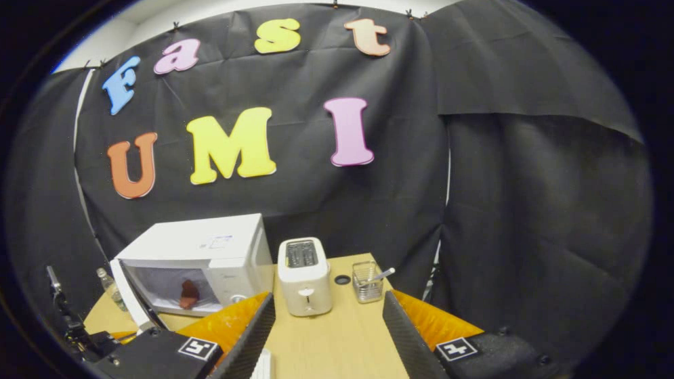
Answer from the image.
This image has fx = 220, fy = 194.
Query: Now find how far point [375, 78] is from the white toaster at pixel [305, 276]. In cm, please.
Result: roughly 89.2 centimeters
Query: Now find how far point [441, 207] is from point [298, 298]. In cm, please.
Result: roughly 81.6 centimeters
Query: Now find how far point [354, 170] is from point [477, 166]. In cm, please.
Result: roughly 51.8 centimeters
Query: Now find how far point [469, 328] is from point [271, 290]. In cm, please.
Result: roughly 61.4 centimeters
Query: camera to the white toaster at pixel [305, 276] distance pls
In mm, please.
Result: roughly 464 millimeters
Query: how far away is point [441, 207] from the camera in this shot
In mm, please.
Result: roughly 968 millimeters
